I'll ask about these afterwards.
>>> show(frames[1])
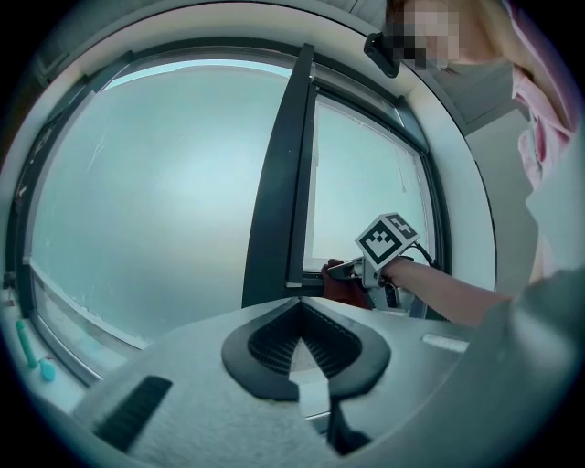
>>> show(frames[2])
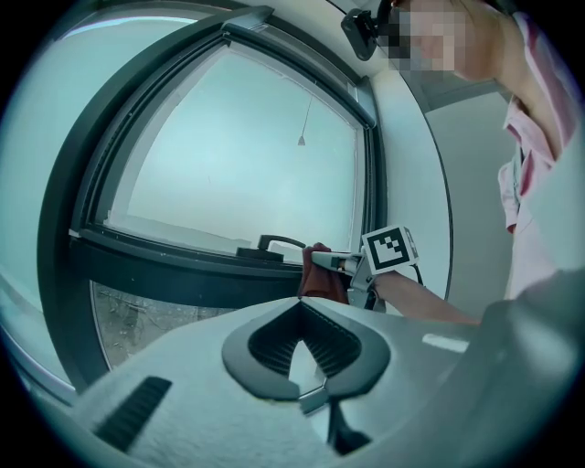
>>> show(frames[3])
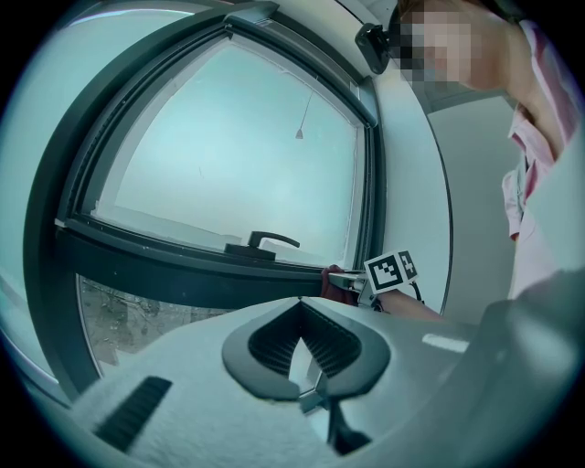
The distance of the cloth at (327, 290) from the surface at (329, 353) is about 280 mm.
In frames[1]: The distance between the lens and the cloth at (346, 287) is 272 mm.
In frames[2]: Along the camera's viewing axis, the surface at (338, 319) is 73 mm out.
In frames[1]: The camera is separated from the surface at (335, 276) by 294 mm.
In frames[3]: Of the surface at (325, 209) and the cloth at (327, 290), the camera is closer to the cloth at (327, 290).
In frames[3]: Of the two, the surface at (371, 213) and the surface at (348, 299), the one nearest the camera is the surface at (348, 299).
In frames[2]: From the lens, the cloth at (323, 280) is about 268 mm away.
